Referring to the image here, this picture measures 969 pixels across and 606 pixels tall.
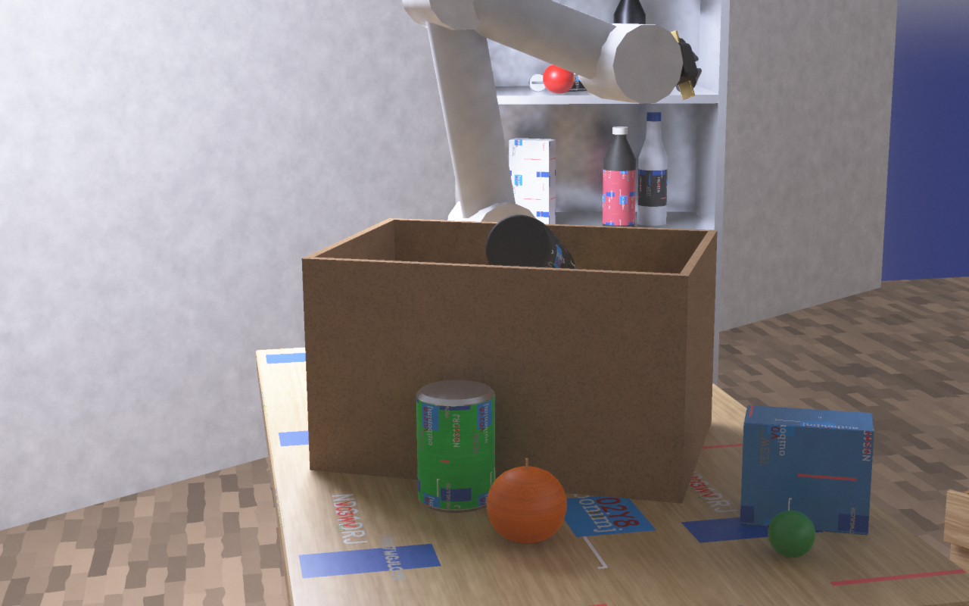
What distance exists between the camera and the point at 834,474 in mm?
1184

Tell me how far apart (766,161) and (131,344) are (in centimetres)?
288.2

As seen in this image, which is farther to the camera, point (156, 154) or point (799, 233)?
point (799, 233)

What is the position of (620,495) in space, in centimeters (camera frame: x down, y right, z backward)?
(18.4, 13.0, -128.3)

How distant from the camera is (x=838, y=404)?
441.7 cm

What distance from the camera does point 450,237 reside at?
153.9 cm

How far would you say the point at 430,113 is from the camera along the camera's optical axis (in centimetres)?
416.9

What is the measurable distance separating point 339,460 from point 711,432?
417 millimetres

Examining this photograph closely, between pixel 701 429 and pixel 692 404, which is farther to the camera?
pixel 701 429

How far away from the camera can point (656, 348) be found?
4.075 feet

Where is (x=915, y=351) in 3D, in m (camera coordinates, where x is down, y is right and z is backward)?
(0.183, 1.638, -5.078)

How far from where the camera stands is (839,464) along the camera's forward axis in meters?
1.181

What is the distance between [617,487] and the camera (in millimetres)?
1282

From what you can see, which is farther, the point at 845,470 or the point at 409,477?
the point at 409,477

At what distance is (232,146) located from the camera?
369.6cm

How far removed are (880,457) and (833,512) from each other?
2.843 meters

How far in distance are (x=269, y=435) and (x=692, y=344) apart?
49.1cm
